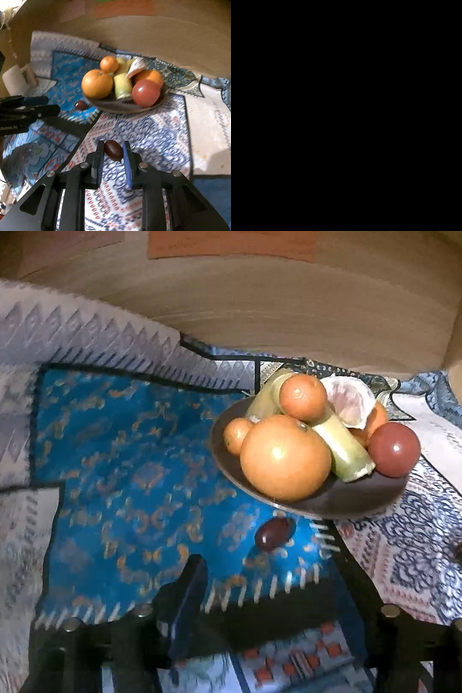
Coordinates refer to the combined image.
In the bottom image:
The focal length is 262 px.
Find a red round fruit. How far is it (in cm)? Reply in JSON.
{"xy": [394, 449], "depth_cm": 19.6}
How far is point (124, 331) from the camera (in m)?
0.158
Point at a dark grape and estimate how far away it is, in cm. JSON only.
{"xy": [274, 533], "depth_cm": 17.2}
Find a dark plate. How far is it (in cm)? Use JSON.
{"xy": [352, 505], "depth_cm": 19.4}
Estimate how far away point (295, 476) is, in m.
0.168
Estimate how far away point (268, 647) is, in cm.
12.5
